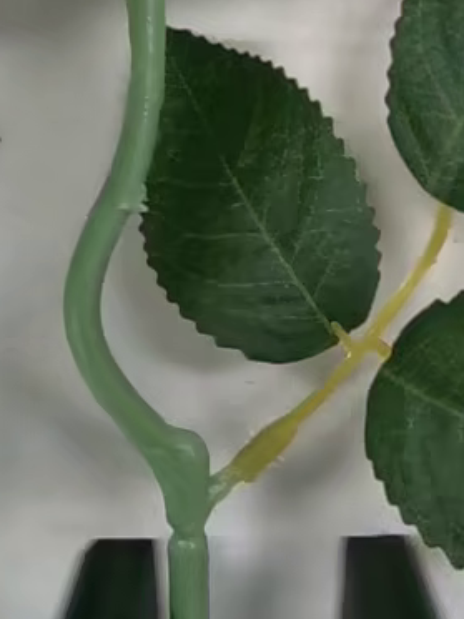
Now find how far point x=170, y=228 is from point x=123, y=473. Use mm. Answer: 47 mm
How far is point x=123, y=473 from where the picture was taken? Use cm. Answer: 11.6 cm
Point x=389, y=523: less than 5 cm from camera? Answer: no
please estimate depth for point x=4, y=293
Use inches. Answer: 4.5 in
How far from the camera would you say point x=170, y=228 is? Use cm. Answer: 9.1 cm
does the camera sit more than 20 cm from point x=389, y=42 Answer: no
